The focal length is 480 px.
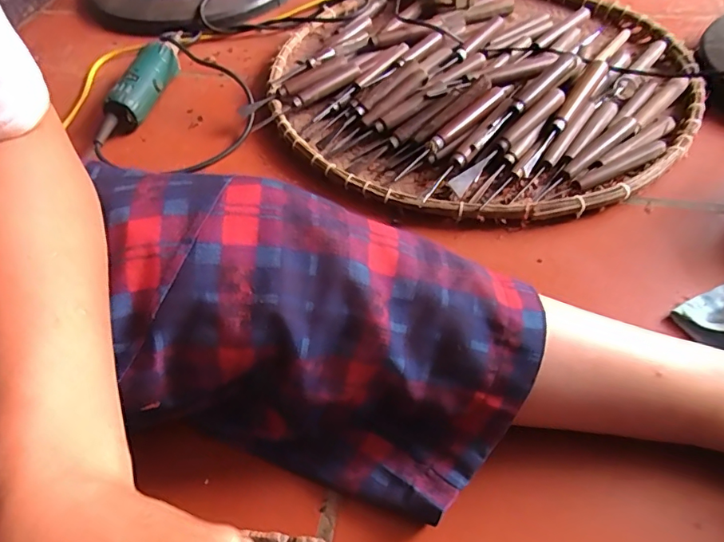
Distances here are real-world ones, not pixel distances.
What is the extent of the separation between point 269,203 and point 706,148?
522 millimetres

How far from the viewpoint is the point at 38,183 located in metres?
0.241

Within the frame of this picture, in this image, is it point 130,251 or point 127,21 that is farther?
point 127,21

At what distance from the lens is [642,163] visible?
21.08 inches

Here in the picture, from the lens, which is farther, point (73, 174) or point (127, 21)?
point (127, 21)

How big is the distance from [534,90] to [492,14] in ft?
0.848

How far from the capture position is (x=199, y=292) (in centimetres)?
27.1

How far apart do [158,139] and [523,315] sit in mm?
528

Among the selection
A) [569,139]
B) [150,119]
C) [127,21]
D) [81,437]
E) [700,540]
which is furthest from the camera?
[127,21]

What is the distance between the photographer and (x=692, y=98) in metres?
0.600

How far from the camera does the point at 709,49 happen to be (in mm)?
670

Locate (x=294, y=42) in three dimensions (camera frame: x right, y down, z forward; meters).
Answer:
(-0.100, -0.333, 0.727)

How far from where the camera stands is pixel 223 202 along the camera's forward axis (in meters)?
0.288

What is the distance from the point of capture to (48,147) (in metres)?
0.262

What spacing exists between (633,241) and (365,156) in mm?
299

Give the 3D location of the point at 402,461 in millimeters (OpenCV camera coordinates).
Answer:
(29, 139, 347)

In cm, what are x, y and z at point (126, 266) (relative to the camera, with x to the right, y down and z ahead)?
(-13.4, -0.2, 26.9)

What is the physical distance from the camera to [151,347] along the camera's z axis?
0.271 m

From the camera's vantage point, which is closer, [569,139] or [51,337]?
[51,337]

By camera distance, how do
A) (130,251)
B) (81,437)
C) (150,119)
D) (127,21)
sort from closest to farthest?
(81,437) → (130,251) → (150,119) → (127,21)

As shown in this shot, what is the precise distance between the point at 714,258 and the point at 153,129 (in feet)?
2.167

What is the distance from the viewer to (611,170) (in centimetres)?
53.3

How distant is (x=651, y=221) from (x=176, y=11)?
2.493ft
